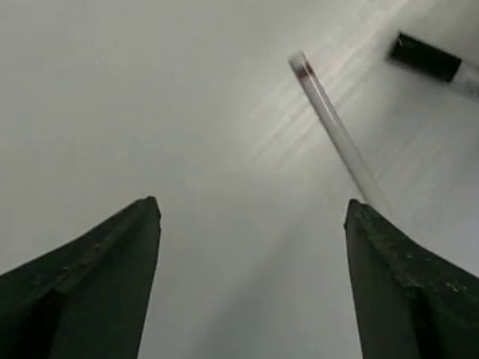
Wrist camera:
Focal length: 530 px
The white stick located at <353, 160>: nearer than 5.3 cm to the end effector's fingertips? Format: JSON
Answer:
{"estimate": false}
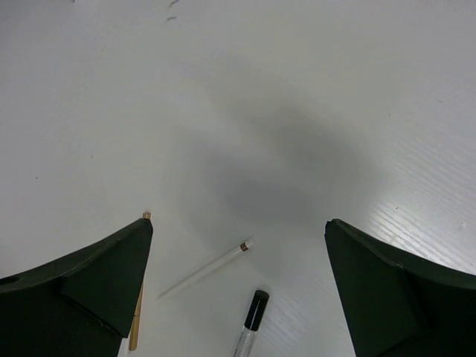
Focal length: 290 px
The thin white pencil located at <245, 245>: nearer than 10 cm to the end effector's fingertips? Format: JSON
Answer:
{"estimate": false}
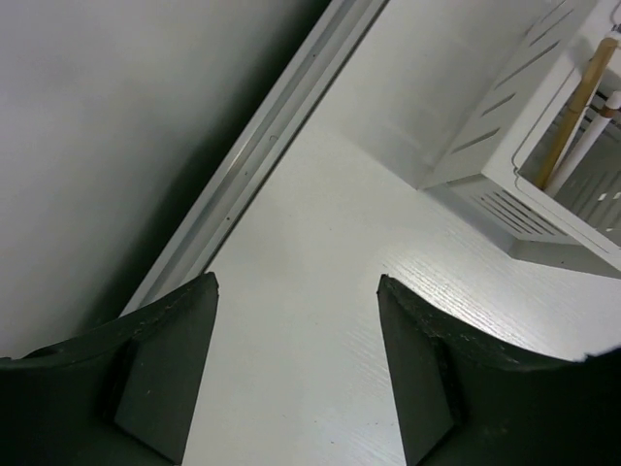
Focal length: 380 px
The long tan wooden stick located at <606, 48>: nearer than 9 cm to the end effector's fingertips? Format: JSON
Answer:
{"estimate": false}
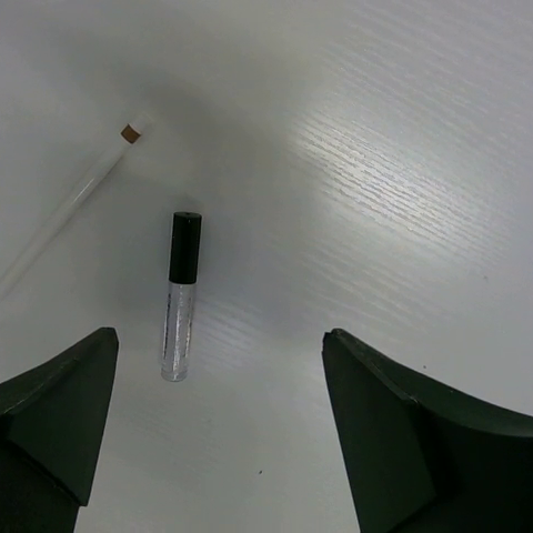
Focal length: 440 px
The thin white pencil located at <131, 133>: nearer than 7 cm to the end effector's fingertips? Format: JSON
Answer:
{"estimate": false}
